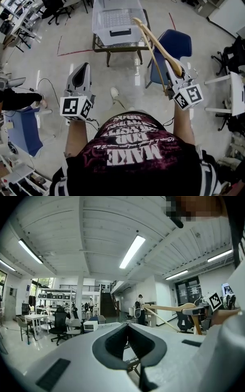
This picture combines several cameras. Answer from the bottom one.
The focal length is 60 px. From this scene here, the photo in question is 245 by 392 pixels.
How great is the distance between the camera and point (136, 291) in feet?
15.135

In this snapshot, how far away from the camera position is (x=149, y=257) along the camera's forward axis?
1702mm

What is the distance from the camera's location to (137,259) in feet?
6.694

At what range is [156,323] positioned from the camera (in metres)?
2.726

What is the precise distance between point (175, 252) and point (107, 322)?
431.4cm

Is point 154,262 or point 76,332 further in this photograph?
point 154,262

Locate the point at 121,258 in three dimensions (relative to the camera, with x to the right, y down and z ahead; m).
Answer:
(-0.032, -1.274, 2.040)

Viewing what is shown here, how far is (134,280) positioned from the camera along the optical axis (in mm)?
3610

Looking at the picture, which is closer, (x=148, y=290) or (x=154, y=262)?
(x=154, y=262)

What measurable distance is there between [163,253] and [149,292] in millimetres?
2160

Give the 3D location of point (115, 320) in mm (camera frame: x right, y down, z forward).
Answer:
(-439, 1586, 3529)

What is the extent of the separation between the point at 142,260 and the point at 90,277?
249.0 centimetres

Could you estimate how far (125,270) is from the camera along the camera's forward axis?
2.868m

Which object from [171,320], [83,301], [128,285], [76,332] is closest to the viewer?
[76,332]

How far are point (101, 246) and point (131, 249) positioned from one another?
3.012 feet

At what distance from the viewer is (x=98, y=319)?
6.826ft

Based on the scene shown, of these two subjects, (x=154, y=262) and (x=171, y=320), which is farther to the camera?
(x=171, y=320)

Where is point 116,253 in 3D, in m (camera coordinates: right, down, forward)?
(-0.217, -1.307, 1.792)

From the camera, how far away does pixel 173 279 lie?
363.6cm

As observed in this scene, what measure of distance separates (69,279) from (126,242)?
24.440 feet

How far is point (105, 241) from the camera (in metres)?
1.289

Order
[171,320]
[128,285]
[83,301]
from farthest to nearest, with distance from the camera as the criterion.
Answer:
1. [83,301]
2. [128,285]
3. [171,320]

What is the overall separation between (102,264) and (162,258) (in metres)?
2.379
